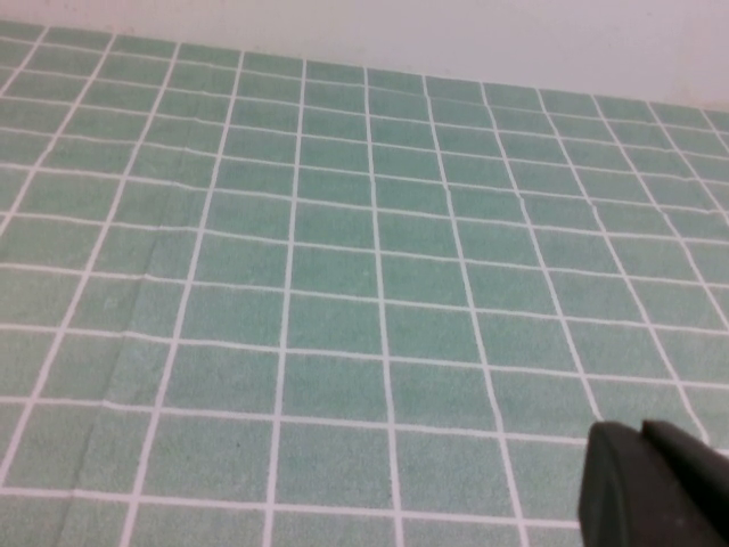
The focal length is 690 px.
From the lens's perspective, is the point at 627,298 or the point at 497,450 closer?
the point at 497,450

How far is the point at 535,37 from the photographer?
1.938 ft

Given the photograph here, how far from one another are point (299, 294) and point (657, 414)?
187mm

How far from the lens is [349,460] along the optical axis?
288mm

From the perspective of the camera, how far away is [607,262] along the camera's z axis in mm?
428

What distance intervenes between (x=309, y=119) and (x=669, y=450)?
445 mm

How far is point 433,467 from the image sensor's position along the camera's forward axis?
0.958 feet

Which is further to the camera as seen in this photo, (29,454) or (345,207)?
(345,207)

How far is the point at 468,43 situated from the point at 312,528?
45.8 cm

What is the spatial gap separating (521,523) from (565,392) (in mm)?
81

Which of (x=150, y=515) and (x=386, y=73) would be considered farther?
(x=386, y=73)

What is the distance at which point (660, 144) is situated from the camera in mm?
567

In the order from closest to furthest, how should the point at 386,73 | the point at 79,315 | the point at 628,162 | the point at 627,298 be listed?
the point at 79,315, the point at 627,298, the point at 628,162, the point at 386,73

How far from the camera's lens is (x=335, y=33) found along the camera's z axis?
1.906ft

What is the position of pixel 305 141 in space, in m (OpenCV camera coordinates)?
(-0.035, -0.099, 0.486)

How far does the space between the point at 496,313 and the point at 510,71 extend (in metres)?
0.32

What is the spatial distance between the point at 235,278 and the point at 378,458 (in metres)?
0.13

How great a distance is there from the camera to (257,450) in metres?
0.28

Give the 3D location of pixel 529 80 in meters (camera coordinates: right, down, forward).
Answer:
(0.154, -0.180, 0.616)

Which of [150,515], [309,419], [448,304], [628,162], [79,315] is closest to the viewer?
[150,515]

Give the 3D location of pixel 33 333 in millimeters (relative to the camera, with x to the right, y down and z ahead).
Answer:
(-146, 23, 314)

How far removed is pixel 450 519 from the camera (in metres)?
0.28

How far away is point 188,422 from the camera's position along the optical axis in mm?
290
